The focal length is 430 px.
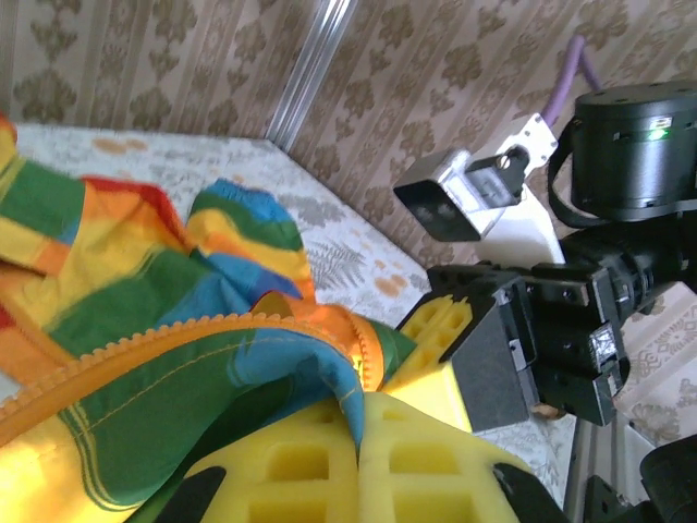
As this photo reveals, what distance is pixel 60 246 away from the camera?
0.328 m

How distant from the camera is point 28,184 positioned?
0.327 metres

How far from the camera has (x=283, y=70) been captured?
0.785 m

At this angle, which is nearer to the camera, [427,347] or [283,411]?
[283,411]

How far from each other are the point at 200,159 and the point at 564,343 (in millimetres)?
582

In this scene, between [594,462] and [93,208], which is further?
[594,462]

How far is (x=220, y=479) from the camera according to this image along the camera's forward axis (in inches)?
2.40

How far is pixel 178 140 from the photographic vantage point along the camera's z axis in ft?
2.127

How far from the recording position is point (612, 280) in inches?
8.07

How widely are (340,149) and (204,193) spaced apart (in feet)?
1.173

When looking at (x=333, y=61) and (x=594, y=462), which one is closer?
(x=594, y=462)

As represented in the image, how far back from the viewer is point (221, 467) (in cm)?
6.4

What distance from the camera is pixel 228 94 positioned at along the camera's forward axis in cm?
72.5

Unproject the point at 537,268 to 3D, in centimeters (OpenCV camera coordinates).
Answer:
(8.7, 0.3, 19.8)

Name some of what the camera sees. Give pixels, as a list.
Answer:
- orange zipper teeth [163, 332]

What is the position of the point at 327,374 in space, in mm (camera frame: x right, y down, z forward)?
(-5, 21, 79)

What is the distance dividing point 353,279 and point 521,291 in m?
0.391
